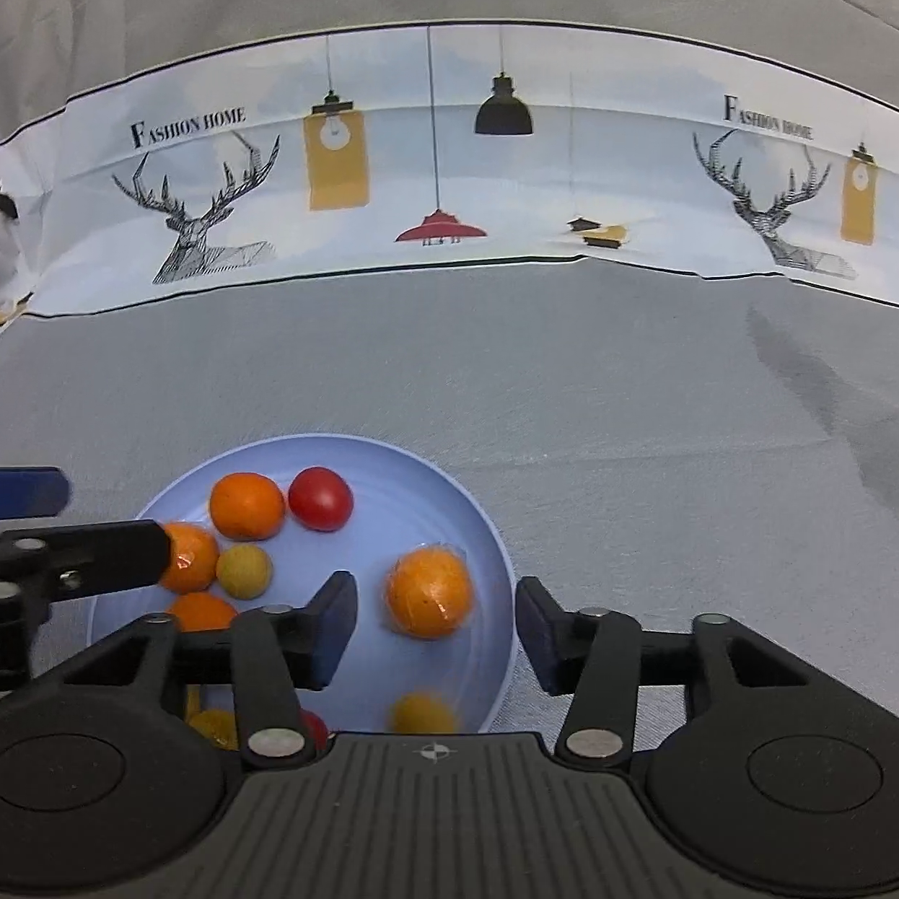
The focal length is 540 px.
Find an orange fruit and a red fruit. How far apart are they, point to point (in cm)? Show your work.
Orange fruit: at (247, 505), depth ~ 24.3 cm
Red fruit: at (319, 495), depth ~ 25.5 cm
Gap across the image ~ 3.3 cm
Depth gap = 25.5 - 24.3 = 1.2 cm
Total distance = sqrt(gap across the image**2 + depth gap**2) = sqrt(3.3**2 + 1.2**2) = 3.5 cm
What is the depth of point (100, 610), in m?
0.214
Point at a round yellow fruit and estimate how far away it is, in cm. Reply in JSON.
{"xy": [243, 567], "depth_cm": 23.2}
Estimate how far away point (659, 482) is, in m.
0.283
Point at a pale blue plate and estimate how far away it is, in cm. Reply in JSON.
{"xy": [407, 501], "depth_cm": 26.9}
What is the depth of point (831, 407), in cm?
30.4
